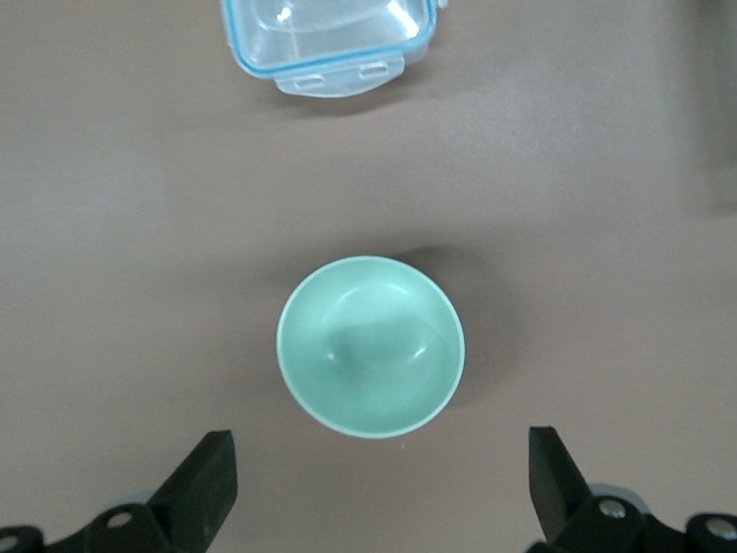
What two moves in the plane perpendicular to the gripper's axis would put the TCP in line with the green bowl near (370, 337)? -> The alignment correction needed for the green bowl near (370, 337) in the gripper frame is 2.3 centimeters left and 3.3 centimeters down.
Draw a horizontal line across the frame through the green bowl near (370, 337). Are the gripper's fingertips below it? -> Yes.
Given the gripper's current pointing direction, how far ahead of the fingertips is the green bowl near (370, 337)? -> For the fingertips to be even with the green bowl, the arm must advance 23.7 centimeters.
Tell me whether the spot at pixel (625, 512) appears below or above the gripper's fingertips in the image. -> In the image, the spot at pixel (625, 512) is below the gripper's fingertips.
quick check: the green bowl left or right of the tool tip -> To center on the green bowl, the arm must translate left.
